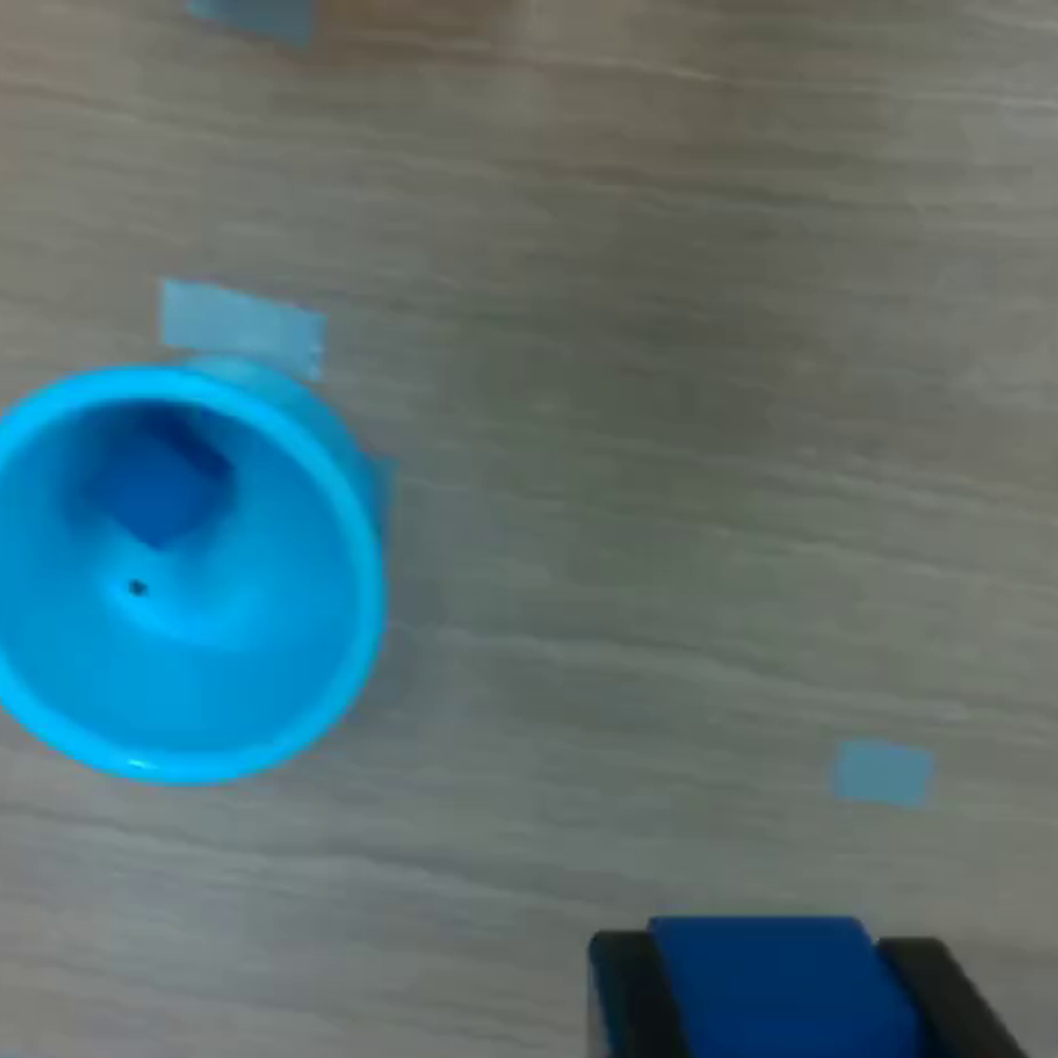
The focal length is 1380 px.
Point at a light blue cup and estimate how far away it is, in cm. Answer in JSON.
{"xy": [186, 661], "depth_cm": 38.2}
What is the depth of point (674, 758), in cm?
40.7
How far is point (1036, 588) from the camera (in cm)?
39.0
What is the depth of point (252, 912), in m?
0.425
